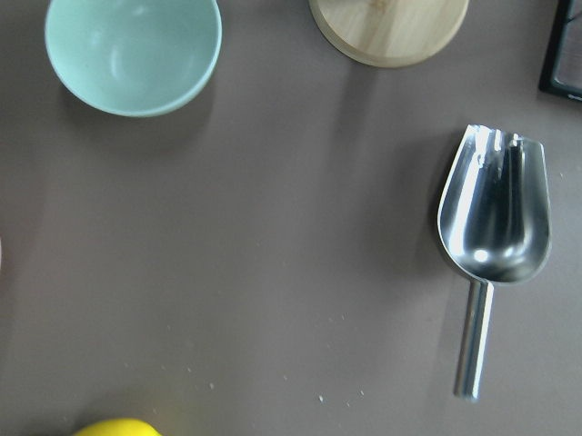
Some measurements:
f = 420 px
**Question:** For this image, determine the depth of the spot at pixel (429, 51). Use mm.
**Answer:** 386

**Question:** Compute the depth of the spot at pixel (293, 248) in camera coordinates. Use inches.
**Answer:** 14.9

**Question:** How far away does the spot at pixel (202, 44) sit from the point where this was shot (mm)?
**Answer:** 357

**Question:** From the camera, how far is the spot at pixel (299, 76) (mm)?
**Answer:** 386

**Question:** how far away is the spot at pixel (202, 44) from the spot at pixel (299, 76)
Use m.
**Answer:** 0.090

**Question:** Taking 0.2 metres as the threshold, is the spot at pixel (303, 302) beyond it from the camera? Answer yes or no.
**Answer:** Yes.

